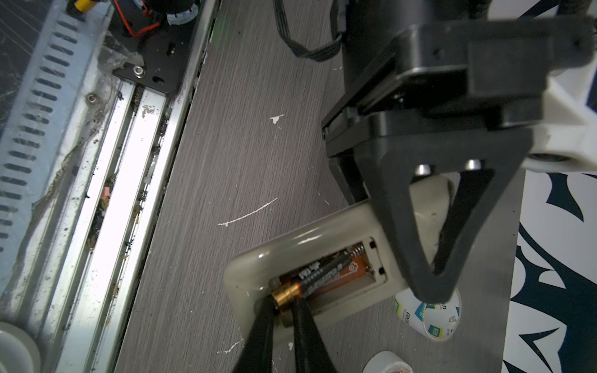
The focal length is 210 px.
Which side of the jaws is the remote control at (249, 268) on in the picture, left or right? left
Imagine someone sliding the aluminium rail at (106, 193) over to the remote control at (249, 268). Right or left, in the image? right
Toward the aluminium rail at (106, 193): does the remote control at (249, 268) go closer to the camera or farther from the camera? farther
Image-space vertical direction needed to move the remote control at (249, 268) onto the aluminium rail at (106, 193): up or down? up
